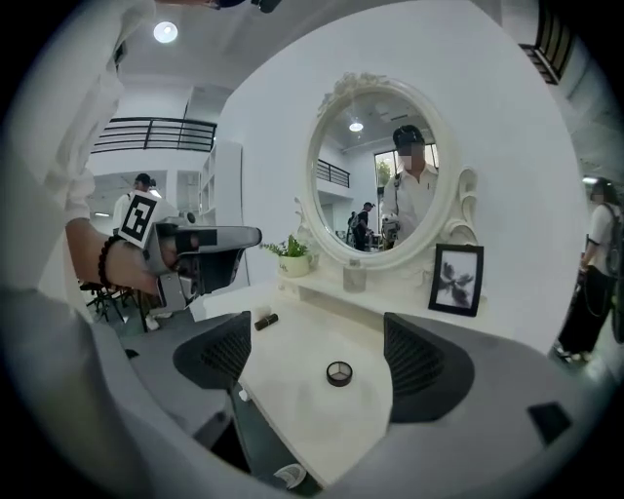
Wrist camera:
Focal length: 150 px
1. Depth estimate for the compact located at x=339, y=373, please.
Around 225 mm.
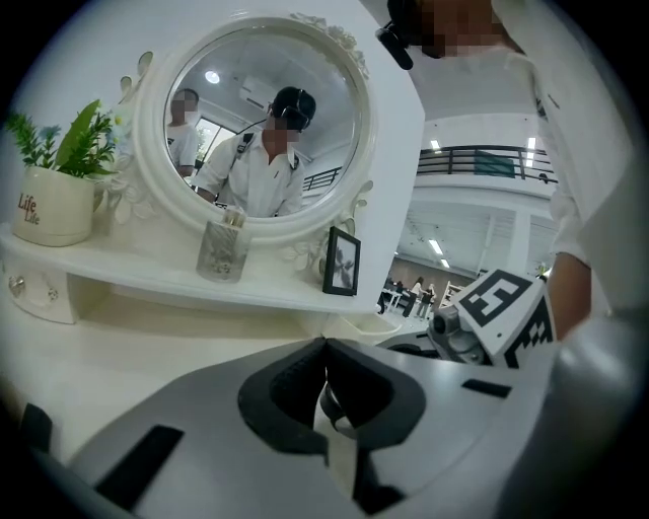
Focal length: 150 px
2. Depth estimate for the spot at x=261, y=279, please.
Around 273 mm.
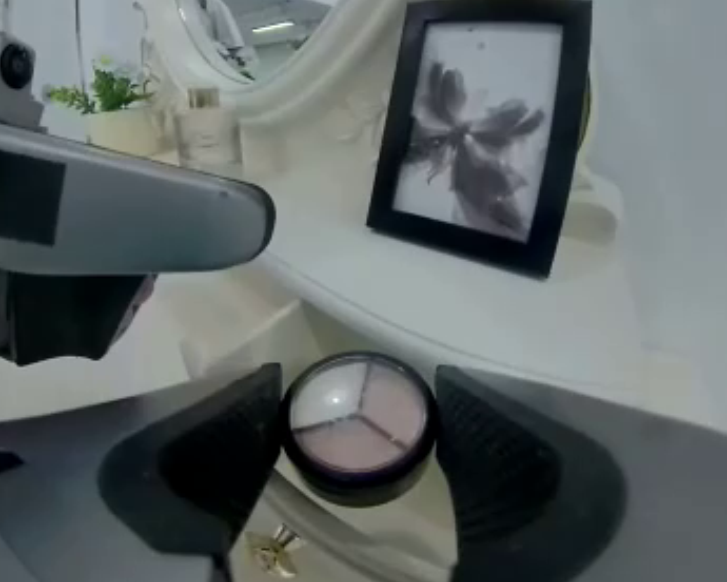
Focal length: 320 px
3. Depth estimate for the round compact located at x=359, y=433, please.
Around 93 mm.
